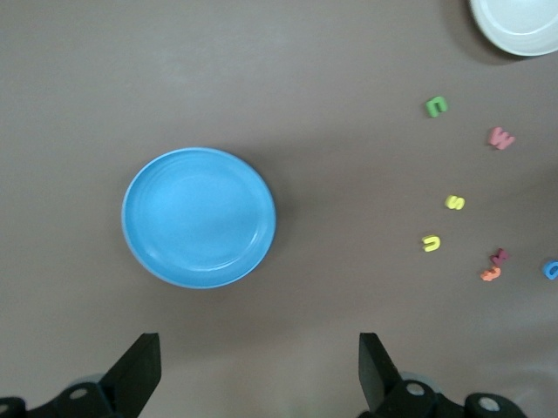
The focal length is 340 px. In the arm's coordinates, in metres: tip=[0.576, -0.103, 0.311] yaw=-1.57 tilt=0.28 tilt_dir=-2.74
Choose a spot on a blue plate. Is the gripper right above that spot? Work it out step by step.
Blue plate: at (198, 209)
Going straight down, the gripper lands at: (247, 182)
Error right in the image ≈ -0.068 m
Error up in the image ≈ -0.036 m
Image right, in the arm's axes = (cos(yaw), sin(yaw)) = (cos(-1.57), sin(-1.57)) = (0.001, -1.000)
Image up, in the arm's axes = (-sin(yaw), cos(yaw)) = (1.000, 0.001)
Move = error right × image right + error up × image up = -0.068 × (0.001, -1.000) + (-0.036) × (1.000, 0.001) = (-0.036, 0.068) m
Target = tip + move = (0.576, -0.103) + (-0.036, 0.068) = (0.540, -0.035) m
Distance to move = √((-0.036)² + 0.068²) = 0.077 m
Lined up (within 0.02 m)? 0.077 ≥ 0.02, so no
